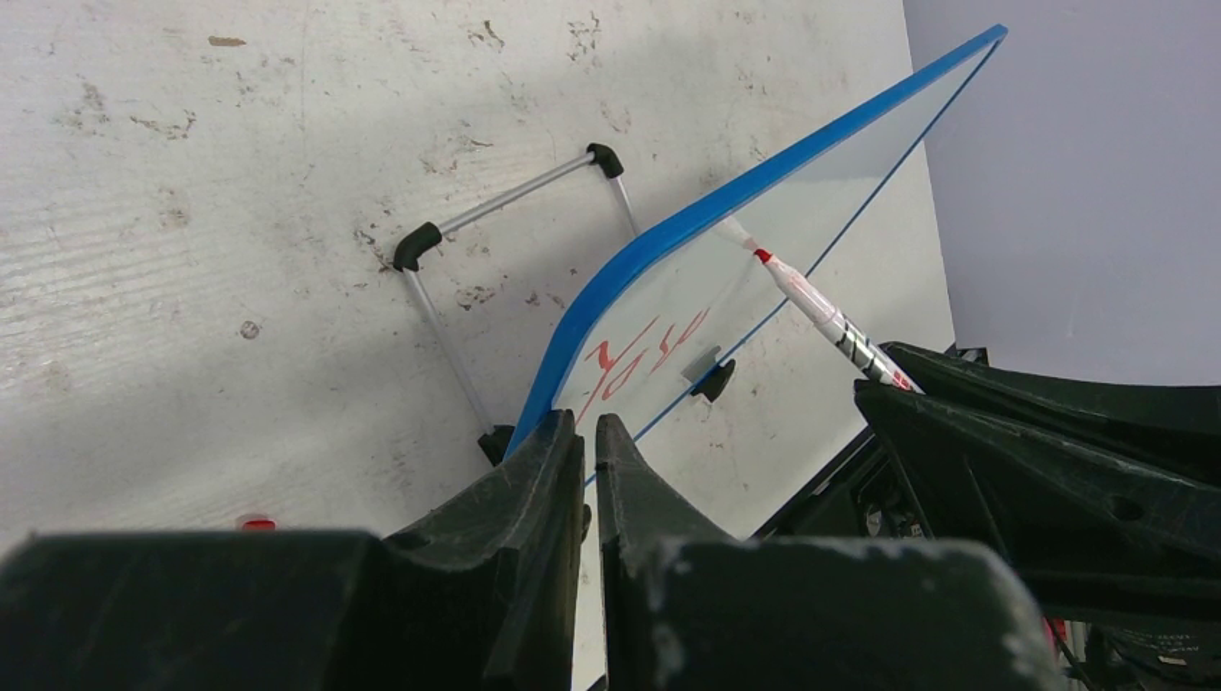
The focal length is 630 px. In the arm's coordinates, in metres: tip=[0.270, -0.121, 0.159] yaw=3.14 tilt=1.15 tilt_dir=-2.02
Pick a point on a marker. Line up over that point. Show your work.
Marker: at (832, 324)
Spot straight below the gripper: (343, 413)
Offset right in the image ≈ 0.102 m
Offset up in the image ≈ 0.033 m
Image right, in the arm's axes = (cos(yaw), sin(yaw)) = (cos(3.14), sin(3.14)) = (-1.000, 0.002)
Image up, in the arm's axes = (-sin(yaw), cos(yaw)) = (-0.002, -1.000)
Move = offset right × image right + offset up × image up = 0.102 × (-1.000, 0.002) + 0.033 × (-0.002, -1.000) = (-0.102, -0.033) m
Target = tip + move = (0.270, -0.121) + (-0.102, -0.033) = (0.168, -0.154) m
Length of the move = √((-0.102)² + (-0.033)²) = 0.107 m
Lined up before moving (within 0.02 m)? 0.107 ≥ 0.02, so no
